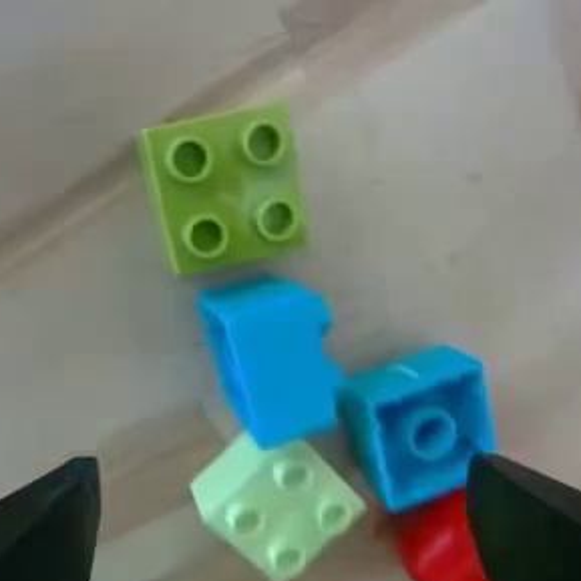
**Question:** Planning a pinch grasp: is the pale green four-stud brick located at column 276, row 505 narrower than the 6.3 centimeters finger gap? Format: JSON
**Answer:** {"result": true}

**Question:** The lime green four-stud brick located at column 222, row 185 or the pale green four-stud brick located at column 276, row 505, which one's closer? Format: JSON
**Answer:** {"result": "lime green four-stud brick"}

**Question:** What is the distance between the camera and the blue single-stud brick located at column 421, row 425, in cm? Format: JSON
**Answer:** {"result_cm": 17.0}

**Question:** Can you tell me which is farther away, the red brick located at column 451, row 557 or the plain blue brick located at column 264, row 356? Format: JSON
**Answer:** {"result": "red brick"}

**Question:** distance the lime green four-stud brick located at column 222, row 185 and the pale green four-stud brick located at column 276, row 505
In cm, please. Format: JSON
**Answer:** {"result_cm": 7.9}

